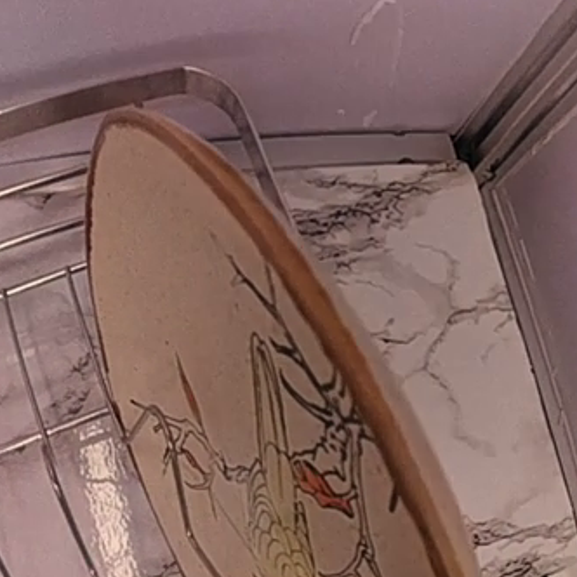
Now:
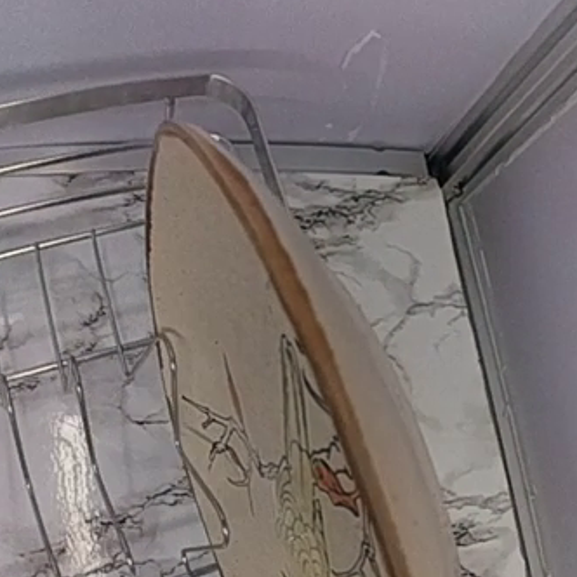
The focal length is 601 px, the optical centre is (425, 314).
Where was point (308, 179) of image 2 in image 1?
[322, 175]
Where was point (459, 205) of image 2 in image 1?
[493, 191]
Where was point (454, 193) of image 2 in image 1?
[486, 177]
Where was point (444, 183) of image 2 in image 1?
[475, 167]
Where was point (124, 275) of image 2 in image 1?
hidden
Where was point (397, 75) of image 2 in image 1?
[416, 48]
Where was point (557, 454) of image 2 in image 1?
out of view
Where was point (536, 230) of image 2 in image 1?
out of view
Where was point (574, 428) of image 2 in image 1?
out of view
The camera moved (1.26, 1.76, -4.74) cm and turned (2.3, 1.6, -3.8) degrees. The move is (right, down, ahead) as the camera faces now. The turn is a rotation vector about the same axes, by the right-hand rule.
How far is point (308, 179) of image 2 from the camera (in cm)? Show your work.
Match in image 1: (322, 175)
Lens distortion: small
With the camera's turn undone = (322, 175) rotated by (-2.3, -1.6, 3.8) degrees = (314, 193)
Shift in y = 193 - 179 = 14 px
Pixels from centre = 193 - 314 = -121 px
Depth = (focal length · move down - pixels from centre · move ahead) / shift = (601 · 1.76 - (-121) · (-4.74)) / 14 = (1057.76 - 573.54) / 14 = 484.22 / 14 = 34.6 cm
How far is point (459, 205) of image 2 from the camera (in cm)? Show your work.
Match in image 1: (493, 191)
Lens distortion: small
With the camera's turn undone = (493, 191) rotated by (-2.3, -1.6, 3.8) degrees = (483, 220)
Shift in x = 483 - 459 = 24 px
Pixels from centre = 483 - 425 = 58 px
Depth = (focal length · move right - pixels from centre · move ahead) / shift = (601 · 1.26 - 58 · (-4.74)) / 24 = (757.26 - (-274.92)) / 24 = 1032.18 / 24 = 43.0 cm
